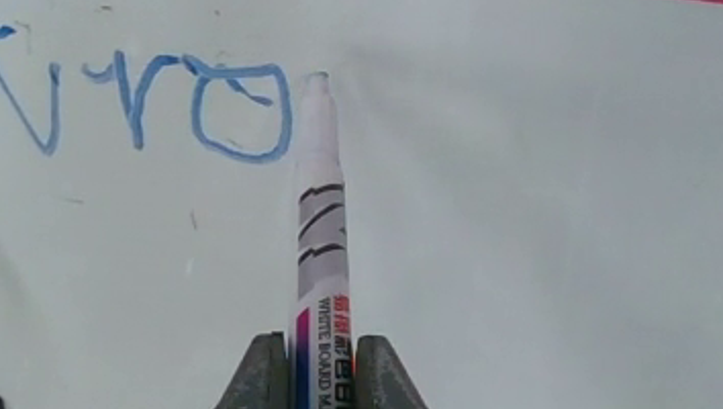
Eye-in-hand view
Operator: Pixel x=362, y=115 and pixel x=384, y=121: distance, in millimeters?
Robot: approx. 5 mm
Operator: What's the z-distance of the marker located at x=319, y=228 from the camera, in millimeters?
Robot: approx. 149 mm
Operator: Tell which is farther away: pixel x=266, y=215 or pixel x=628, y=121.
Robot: pixel x=266, y=215
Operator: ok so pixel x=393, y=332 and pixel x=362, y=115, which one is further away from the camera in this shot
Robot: pixel x=393, y=332
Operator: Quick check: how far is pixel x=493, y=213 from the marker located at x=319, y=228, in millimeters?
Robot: approx. 81 mm
